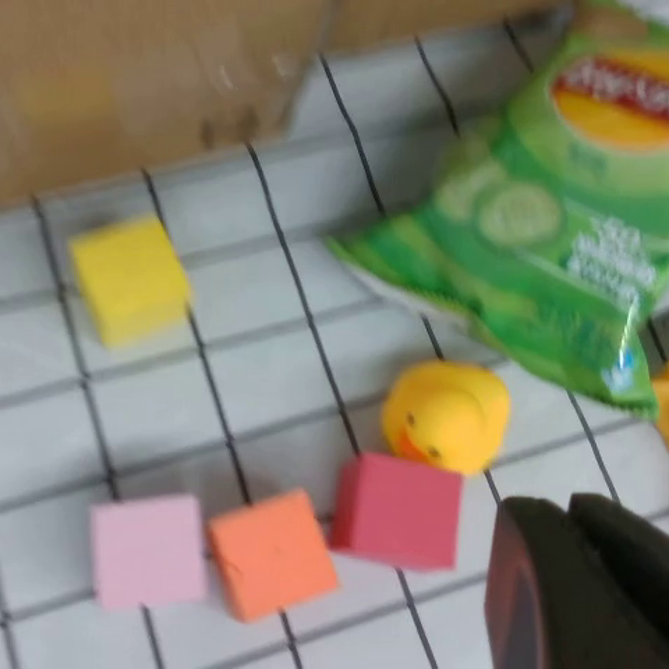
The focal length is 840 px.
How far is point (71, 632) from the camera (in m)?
0.32
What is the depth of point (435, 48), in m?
0.43
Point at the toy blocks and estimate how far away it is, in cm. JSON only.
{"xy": [265, 542], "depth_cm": 30.2}
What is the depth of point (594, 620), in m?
0.08
